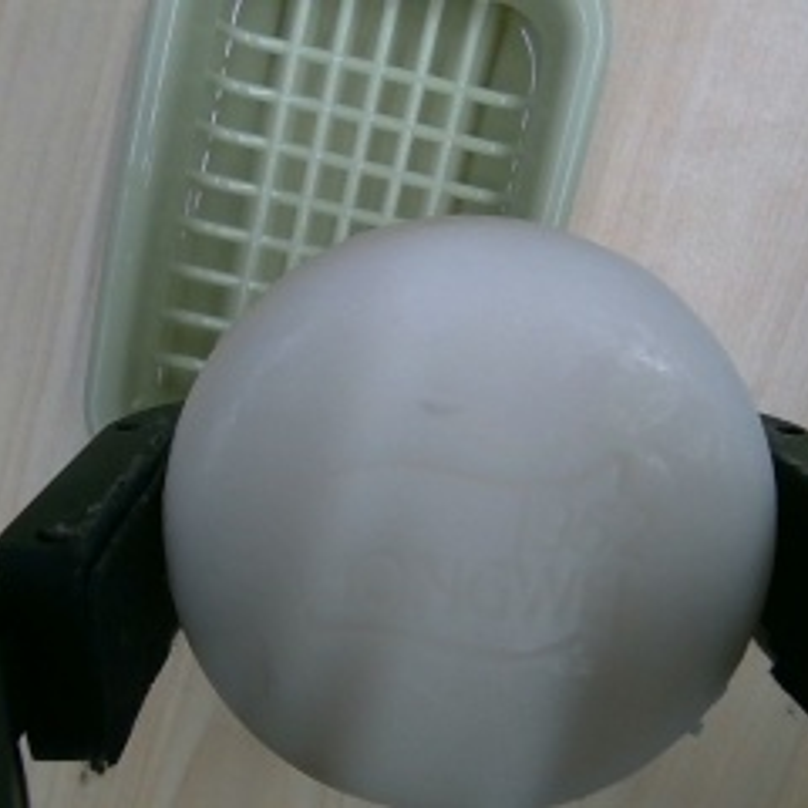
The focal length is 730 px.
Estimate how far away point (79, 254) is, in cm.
17.2
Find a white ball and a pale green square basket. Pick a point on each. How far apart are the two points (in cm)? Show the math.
White ball: pixel (469, 489), depth: about 6.9 cm
Pale green square basket: pixel (338, 116), depth: about 15.2 cm
Difference across the image: about 7.1 cm
Depth difference = 15.2 - 6.9 = 8.3 cm
Total distance = sqrt(difference across the image^2 + depth difference^2) = sqrt(7.1^2 + 8.3^2) = 10.9 cm
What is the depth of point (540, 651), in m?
0.072
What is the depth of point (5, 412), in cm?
17.9
